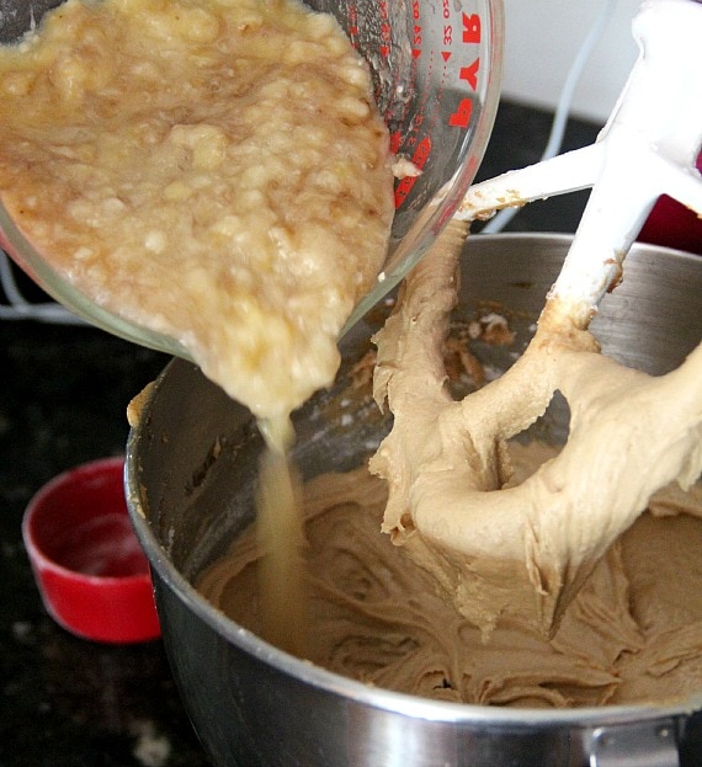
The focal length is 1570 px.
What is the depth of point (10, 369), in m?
0.78
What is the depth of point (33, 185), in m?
0.48
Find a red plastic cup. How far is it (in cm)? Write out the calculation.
Position in the image: (91, 557)
Opposite edges: (64, 473), (116, 640)
Size in pixels = √((116 - 64)² + (640 - 473)²) = 175 px
Actual size ≈ 7.5 cm
Depth = focal length · actual size / size in pixels = 1570 · 7.5 / 175 = 67.3 cm
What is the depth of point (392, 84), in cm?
54.5
